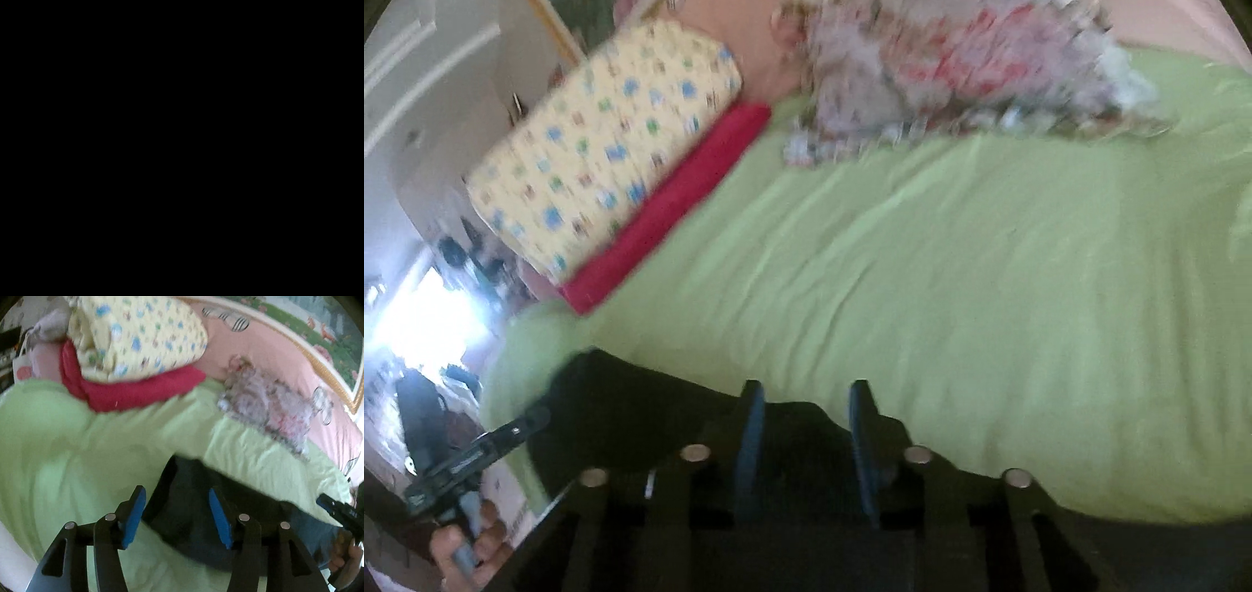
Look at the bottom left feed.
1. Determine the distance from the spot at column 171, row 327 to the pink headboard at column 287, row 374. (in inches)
Around 19.3in.
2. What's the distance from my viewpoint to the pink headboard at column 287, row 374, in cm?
Around 45.1cm.
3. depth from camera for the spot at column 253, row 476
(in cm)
Around 28.8cm.
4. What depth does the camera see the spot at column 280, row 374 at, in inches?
Around 18.3in.
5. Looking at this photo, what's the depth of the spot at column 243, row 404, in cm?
Around 48.5cm.
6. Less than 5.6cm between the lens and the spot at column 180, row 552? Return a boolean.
False
